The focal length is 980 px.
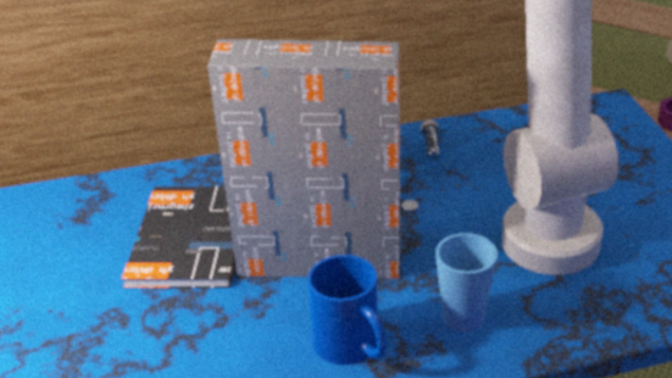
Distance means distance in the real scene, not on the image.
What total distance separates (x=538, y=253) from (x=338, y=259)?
24.3 centimetres

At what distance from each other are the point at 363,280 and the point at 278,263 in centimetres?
13.6

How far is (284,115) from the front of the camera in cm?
102.1

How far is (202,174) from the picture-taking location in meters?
1.33

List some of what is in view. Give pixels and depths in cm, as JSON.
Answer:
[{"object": "book", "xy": [183, 240], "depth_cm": 119.5}, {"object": "bolt", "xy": [430, 138], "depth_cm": 133.8}, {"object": "cup", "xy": [465, 286], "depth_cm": 101.6}, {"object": "box", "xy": [310, 153], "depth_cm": 104.6}]

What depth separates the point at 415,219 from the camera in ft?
4.04

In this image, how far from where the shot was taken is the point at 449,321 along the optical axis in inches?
41.89

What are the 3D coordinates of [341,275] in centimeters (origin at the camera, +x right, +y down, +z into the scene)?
(0.6, 9.2, 105.2)

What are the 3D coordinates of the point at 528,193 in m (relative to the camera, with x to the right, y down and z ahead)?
(0.216, 0.005, 1.087)

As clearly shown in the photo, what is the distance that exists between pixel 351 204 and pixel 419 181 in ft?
0.76

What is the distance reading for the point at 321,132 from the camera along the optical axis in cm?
102.9

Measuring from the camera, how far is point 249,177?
1072 millimetres

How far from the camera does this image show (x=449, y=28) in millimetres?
1708

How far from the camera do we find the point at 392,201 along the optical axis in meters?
1.07

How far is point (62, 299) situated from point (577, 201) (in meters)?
0.59
